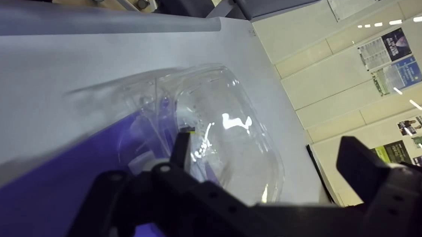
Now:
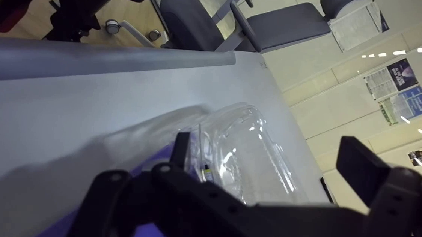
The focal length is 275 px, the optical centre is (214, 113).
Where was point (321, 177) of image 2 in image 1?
[307, 145]
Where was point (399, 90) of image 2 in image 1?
[392, 60]
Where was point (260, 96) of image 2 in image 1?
[246, 64]
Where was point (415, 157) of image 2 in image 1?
[404, 126]
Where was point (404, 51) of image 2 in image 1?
[400, 21]
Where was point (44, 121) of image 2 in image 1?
[9, 79]
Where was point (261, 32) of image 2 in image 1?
[252, 0]
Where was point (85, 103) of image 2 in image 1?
[53, 63]
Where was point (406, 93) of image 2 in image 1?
[398, 63]
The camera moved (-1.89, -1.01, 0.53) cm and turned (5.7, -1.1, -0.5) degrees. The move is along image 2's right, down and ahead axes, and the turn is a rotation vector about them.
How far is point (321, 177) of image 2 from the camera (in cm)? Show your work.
Match in image 1: (307, 145)
Lens distortion: small
With the camera's turn undone = (307, 145) rotated by (-5.7, 1.1, 0.5) degrees = (314, 174)
Disparity in x = 314 - 321 = -7 px, too small to triangulate
Depth by eye ≈ 86.6 cm
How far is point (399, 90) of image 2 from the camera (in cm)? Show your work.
Match in image 1: (392, 60)
Lens distortion: small
With the camera's turn undone = (392, 60) rotated by (-5.7, 1.1, 0.5) degrees = (397, 89)
Disparity in x = 397 - 399 = -2 px, too small to triangulate
Depth by eye ≈ 423.9 cm
